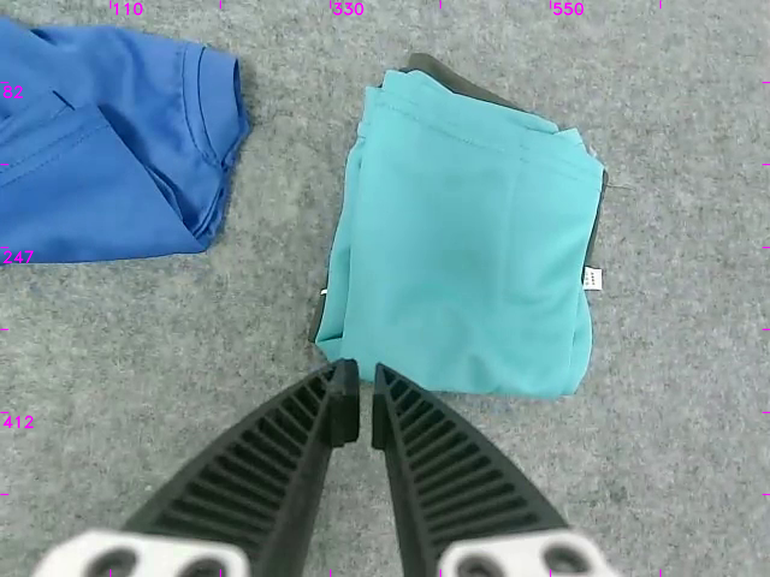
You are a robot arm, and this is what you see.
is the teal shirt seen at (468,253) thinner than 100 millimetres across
no
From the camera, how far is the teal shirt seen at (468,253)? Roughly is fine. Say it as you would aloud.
three hundred three millimetres
